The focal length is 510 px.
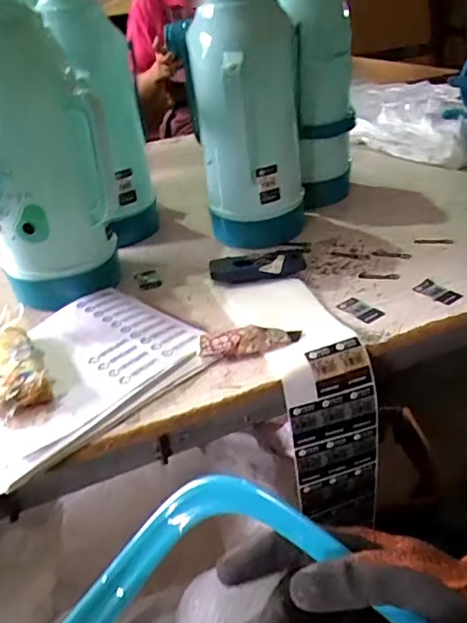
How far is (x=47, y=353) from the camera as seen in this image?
602mm

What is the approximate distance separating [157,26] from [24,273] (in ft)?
4.36

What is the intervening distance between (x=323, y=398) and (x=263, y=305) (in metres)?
0.16

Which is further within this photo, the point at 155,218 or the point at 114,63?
the point at 155,218

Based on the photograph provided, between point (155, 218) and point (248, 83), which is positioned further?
point (155, 218)

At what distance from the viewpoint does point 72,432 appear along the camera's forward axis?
48.4 centimetres

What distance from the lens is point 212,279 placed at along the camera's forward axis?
0.72 m

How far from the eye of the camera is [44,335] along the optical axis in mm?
627

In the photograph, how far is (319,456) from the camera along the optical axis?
589 millimetres

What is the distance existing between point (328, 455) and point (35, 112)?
1.675 ft

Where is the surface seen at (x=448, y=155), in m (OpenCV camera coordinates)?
(0.426, -0.307, 0.999)

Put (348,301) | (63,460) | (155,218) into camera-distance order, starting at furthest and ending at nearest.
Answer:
(155,218)
(348,301)
(63,460)

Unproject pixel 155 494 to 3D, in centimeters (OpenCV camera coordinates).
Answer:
(-11.4, 26.6, 75.8)

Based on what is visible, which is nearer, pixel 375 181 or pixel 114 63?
pixel 114 63

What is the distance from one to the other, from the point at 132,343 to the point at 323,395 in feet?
0.74

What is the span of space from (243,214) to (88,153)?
26.4 cm

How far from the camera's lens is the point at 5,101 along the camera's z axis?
1.845 feet

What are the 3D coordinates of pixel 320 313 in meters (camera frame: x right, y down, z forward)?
(0.110, 0.003, 0.648)

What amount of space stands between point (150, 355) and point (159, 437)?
0.344 ft

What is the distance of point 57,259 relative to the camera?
676mm

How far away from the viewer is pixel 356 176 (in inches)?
45.54

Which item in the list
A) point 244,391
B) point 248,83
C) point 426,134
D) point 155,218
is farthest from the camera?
point 426,134

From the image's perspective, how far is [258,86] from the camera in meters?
0.76
